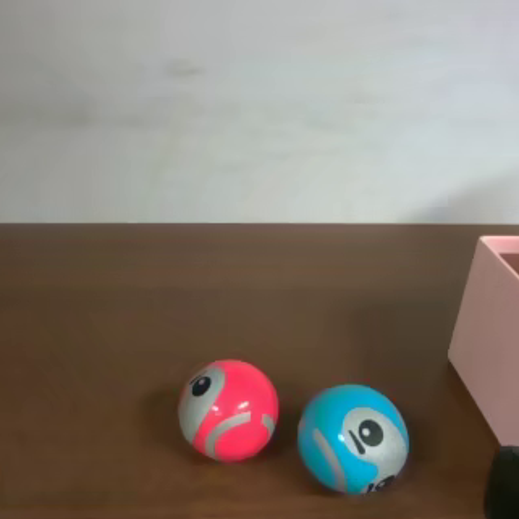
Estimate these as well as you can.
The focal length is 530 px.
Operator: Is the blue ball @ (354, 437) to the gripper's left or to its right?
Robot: right
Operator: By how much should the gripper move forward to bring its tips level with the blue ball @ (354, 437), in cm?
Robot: 13.6
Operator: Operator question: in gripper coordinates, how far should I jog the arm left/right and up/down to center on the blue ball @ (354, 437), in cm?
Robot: 5.7 to the right, 11.1 down
